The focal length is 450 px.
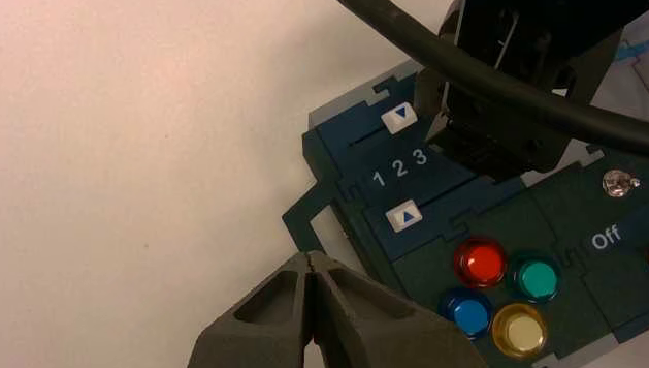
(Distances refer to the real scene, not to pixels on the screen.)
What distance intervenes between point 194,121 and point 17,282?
21.1cm

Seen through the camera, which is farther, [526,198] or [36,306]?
[36,306]

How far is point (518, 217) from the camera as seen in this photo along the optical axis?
0.30 meters

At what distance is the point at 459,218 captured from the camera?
294 millimetres

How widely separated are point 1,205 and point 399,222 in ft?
1.14

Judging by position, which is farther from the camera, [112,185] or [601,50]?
[112,185]

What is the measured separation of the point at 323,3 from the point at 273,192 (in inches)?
6.83

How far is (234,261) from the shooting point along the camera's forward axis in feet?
1.22

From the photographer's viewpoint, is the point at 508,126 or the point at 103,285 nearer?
the point at 508,126

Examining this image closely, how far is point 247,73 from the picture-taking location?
39.0 cm

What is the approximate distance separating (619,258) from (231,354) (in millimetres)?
298

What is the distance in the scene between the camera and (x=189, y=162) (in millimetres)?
380

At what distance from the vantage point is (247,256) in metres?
0.37

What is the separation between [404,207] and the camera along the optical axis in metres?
0.28

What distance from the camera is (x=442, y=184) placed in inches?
11.64

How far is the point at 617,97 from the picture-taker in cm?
30.8

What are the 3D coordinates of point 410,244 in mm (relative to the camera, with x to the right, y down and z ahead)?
(54, 39, 291)

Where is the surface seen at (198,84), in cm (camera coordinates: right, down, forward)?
(-11.2, -8.8, 38.8)

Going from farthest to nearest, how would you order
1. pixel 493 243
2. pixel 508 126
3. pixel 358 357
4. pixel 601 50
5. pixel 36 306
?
pixel 36 306 → pixel 493 243 → pixel 601 50 → pixel 508 126 → pixel 358 357

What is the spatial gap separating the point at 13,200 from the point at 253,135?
0.730 feet

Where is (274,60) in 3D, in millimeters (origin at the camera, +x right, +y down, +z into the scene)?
(-44, -108, 392)

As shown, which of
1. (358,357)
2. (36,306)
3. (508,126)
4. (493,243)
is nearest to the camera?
(358,357)

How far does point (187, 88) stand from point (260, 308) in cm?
33.2
